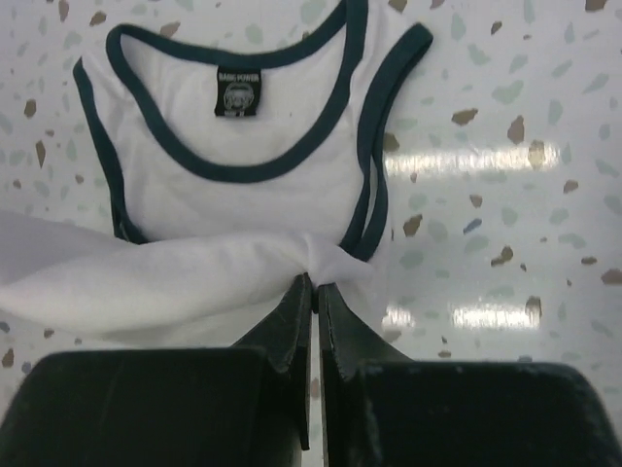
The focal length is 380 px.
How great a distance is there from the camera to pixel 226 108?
324mm

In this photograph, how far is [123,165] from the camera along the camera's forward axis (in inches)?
14.22

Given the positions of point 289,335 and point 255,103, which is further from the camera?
point 255,103

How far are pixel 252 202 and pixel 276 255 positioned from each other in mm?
201

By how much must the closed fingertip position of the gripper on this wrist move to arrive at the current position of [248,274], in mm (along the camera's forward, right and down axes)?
(0, -26, -4)

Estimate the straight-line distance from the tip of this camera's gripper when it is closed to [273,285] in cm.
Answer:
1.6

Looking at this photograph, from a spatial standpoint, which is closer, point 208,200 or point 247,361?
point 247,361

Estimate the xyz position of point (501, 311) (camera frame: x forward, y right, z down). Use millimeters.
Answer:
(302, 145, 57)

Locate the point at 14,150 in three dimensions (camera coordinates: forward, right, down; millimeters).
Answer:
(388, -313, -92)

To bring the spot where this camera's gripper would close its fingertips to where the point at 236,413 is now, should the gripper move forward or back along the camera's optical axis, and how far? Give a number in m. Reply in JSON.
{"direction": "back", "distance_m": 0.118}

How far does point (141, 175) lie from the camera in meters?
0.359

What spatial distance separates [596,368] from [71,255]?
359mm

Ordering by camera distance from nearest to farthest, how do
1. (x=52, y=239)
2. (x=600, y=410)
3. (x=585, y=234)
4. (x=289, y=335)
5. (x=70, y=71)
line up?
(x=600, y=410) < (x=289, y=335) < (x=52, y=239) < (x=585, y=234) < (x=70, y=71)

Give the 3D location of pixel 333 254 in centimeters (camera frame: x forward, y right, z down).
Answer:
(14.0, 0.5, 0.5)

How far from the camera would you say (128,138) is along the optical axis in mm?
358

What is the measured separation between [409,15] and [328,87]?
0.267 feet

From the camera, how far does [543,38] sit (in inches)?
10.86

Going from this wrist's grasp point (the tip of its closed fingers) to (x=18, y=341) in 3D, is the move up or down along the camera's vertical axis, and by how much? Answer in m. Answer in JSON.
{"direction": "down", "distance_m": 0.093}

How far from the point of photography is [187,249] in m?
0.155

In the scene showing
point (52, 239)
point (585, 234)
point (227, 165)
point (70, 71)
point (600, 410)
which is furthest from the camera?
point (70, 71)

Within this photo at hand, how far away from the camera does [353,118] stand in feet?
1.021

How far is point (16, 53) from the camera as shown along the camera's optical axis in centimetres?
37.6

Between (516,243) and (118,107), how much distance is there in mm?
371

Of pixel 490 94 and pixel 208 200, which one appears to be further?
pixel 208 200

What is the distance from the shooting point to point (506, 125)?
0.942ft

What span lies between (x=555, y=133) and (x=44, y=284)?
328 mm

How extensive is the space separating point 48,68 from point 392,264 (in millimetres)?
379
